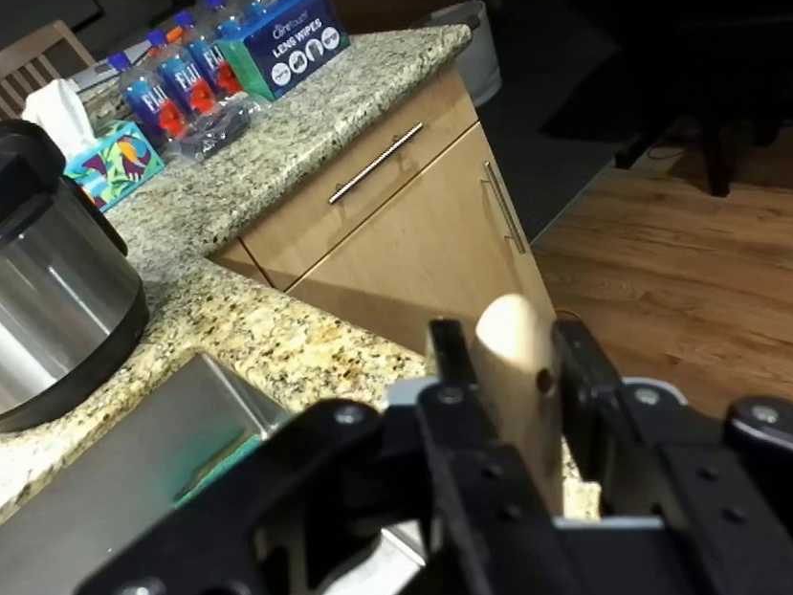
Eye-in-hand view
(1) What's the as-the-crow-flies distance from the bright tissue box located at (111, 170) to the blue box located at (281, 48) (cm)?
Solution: 34.6 centimetres
